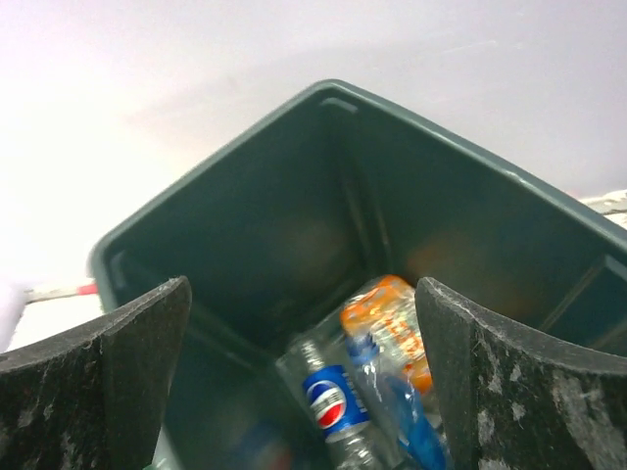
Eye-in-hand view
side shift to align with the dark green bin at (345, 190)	Right: 4 centimetres
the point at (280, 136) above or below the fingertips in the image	Above
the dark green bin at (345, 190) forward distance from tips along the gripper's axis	25 centimetres
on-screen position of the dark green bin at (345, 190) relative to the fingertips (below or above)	Above
